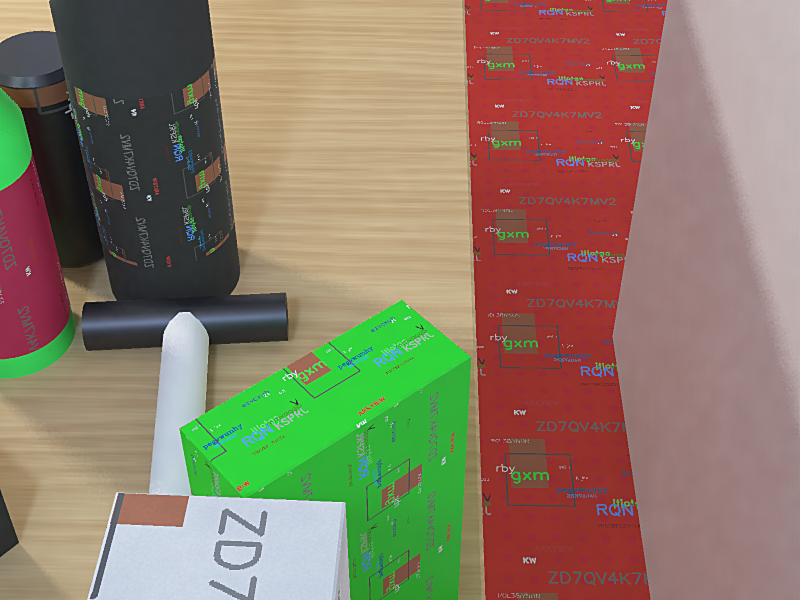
Work out how far the hammer at pixel [182, 356] is from the camera's viewpoint.
a) 66.1 cm
b) 43.4 cm
Answer:
a)
Work out how far pixel [614, 541] is from the camera's viewpoint.
a) 69.9 cm
b) 140.9 cm
Answer:
b)
Work out how far pixel [681, 356] is from the camera's viewpoint.
a) 121.2 cm
b) 189.3 cm
c) 295.6 cm
Answer:
a)
Work out how far pixel [726, 241] is from the camera's viewpoint.
a) 196.1 cm
b) 104.0 cm
Answer:
b)
Work out how far pixel [358, 595] is from the camera's viewpoint.
a) 50.9 cm
b) 35.3 cm
Answer:
a)
Work out how far pixel [111, 196] is from the camera's viewpoint.
a) 144.8 cm
b) 66.1 cm
c) 693.5 cm
d) 316.9 cm
Answer:
b)
I want the depth gap: how far behind pixel [354, 439] is pixel [71, 338]?
a) 182.1 cm
b) 49.8 cm
c) 26.0 cm
d) 95.2 cm
Answer:
c)
